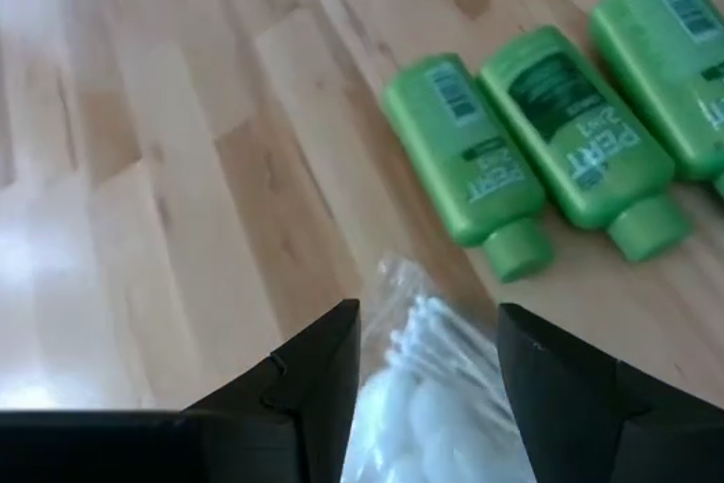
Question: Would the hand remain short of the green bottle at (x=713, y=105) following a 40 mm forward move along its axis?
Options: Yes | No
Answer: Yes

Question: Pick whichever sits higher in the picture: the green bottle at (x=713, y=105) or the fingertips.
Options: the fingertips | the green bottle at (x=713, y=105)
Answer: the green bottle at (x=713, y=105)

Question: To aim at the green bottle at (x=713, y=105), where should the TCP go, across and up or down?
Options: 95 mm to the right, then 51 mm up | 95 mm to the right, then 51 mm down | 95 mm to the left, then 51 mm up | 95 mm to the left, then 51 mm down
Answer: 95 mm to the right, then 51 mm up

